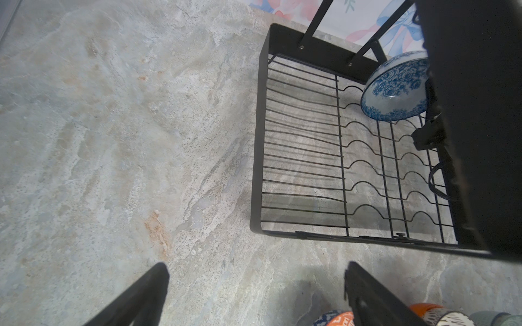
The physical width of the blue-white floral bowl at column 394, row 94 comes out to 88mm.
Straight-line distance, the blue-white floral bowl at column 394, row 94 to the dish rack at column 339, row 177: 159mm.
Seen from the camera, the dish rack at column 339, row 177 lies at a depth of 322mm.
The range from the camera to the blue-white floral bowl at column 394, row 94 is 310mm.
